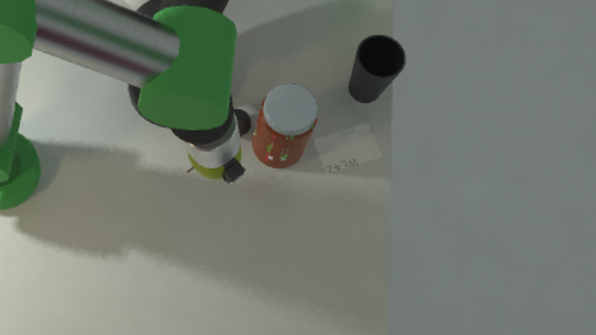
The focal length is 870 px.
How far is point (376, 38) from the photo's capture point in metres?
1.22

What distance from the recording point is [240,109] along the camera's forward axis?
123.0 centimetres

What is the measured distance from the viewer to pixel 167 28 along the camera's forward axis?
77.8 centimetres

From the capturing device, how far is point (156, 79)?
0.77 metres

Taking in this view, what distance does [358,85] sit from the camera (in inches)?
49.06

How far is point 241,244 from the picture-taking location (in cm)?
120.2

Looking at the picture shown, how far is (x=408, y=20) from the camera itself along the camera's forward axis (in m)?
2.35

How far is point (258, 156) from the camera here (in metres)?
1.23

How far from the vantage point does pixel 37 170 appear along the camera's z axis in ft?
3.80
